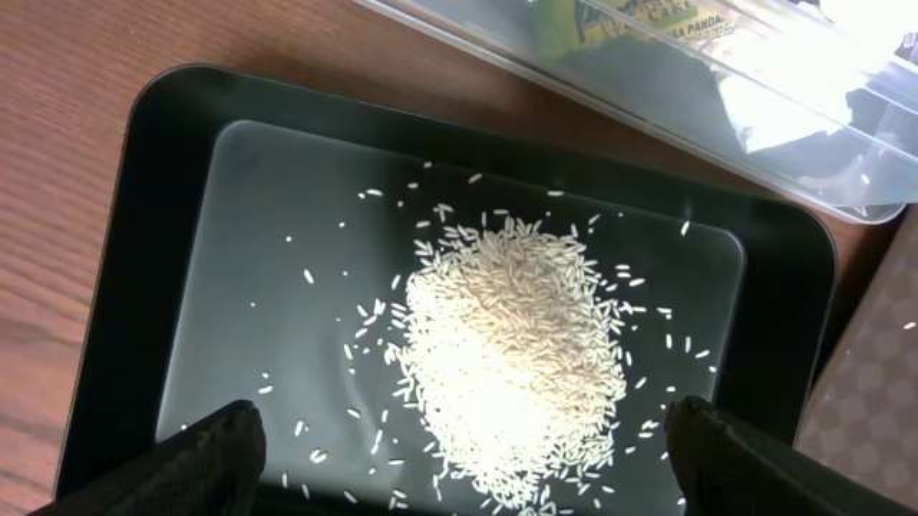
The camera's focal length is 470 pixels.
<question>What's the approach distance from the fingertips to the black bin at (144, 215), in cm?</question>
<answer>Measured along the approach axis, the fingertips are short of the black bin at (144, 215) by 9.6 cm.</answer>
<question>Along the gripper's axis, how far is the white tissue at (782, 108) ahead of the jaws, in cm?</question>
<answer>The forward offset of the white tissue at (782, 108) from the gripper's fingertips along the gripper's axis is 12.5 cm.</answer>
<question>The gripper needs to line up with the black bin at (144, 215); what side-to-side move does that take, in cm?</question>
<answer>Lining my fingers up with the black bin at (144, 215) takes a sideways move of 12.2 cm to the left.</answer>
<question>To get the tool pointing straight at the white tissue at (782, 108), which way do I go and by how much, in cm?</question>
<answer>For a straight-on approach to the white tissue at (782, 108), shift the end effector 13.1 cm to the right and 4.5 cm up.</answer>
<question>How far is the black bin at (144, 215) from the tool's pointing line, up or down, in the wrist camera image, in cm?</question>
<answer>The tool-frame vertical offset from the gripper line to the black bin at (144, 215) comes out to 0.9 cm up.</answer>
